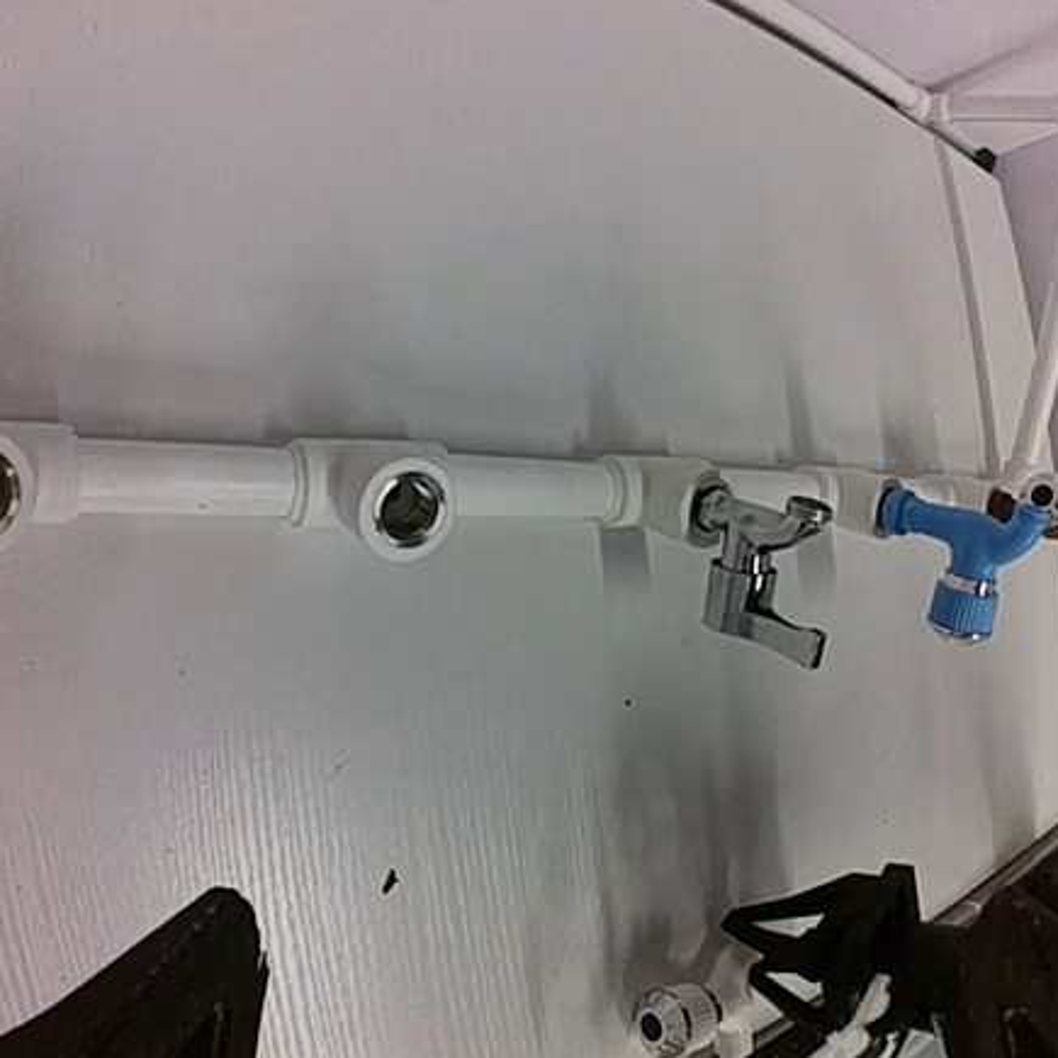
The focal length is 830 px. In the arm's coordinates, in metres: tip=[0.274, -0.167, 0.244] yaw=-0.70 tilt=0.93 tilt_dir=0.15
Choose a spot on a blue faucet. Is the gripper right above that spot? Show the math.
Blue faucet: at (986, 546)
Going straight down, the gripper lands at: (195, 757)
Error right in the picture ≈ 0.351 m
Error up in the picture ≈ 0.102 m
Picture right, in the arm's axes = (cos(yaw), sin(yaw)) = (cos(-0.70), sin(-0.70)) = (0.765, -0.644)
Picture up, in the arm's axes = (-sin(yaw), cos(yaw)) = (0.644, 0.765)
Move = error right × picture right + error up × picture up = 0.351 × (0.765, -0.644) + 0.102 × (0.644, 0.765) = (0.334, -0.148) m
Target = tip + move = (0.274, -0.167) + (0.334, -0.148) = (0.608, -0.315) m
Length of the move = √(0.334² + (-0.148)²) = 0.365 m
Lined up (within 0.02 m)? 0.365 ≥ 0.02, so no
